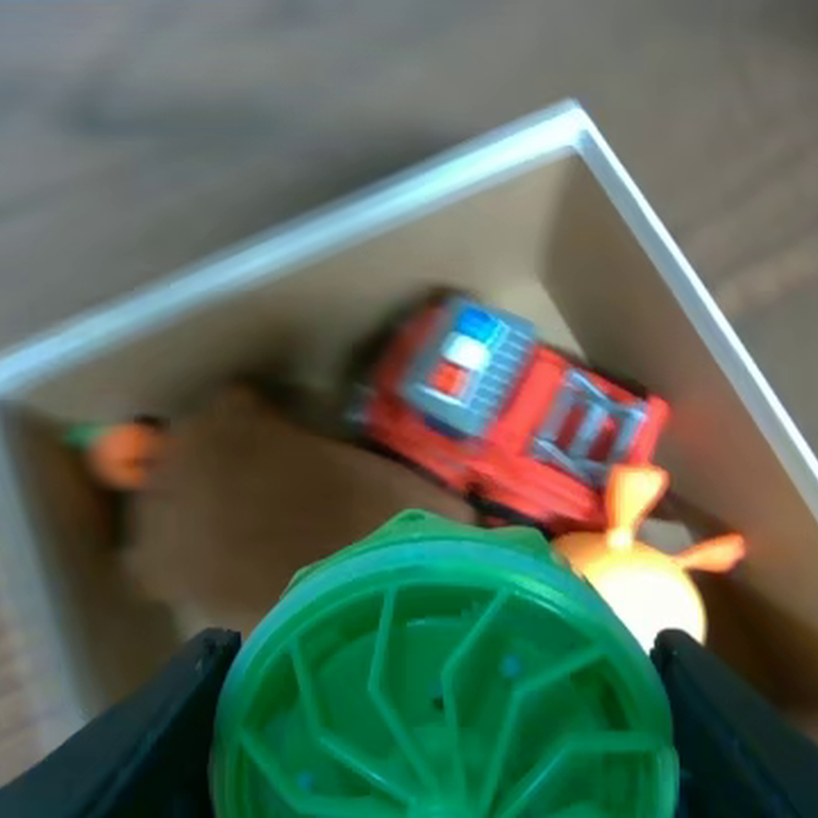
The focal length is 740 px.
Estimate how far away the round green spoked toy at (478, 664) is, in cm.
8.0
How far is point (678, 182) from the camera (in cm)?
31.7
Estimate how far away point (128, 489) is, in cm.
23.2
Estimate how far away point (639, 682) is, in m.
0.078
